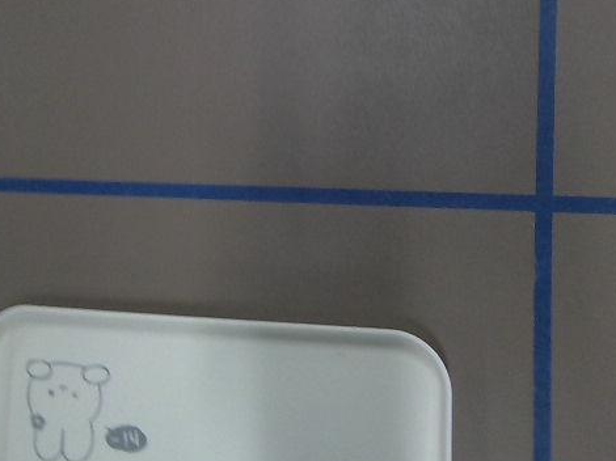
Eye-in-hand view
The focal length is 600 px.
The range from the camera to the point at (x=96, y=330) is 40.7 cm.
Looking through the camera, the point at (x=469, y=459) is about 36.6 cm away.
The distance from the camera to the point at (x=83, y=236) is 41.6 cm.
